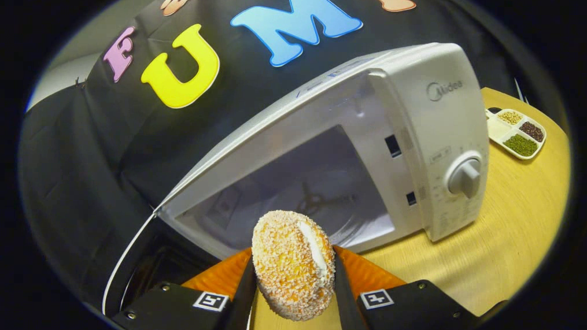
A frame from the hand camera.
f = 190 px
Tell me how far into the scene the surface at <346, 59> sits, measured from the camera. (Unit: millimetres) Just the number. -> 441
Need the farther of the surface at <432, 182> and the surface at <225, 173> from the camera. -> surface at <225, 173>
By what amount is the surface at <265, 91> deeper than the surface at <395, 204> (millimetres)? Just the number. -> 341
What distance is the surface at <218, 245> from the camera at (millimetres)? Just the number. -> 247
how far away is the surface at <207, 281> from the camera in this shot
(Unit: millimetres) Just the number. -> 77
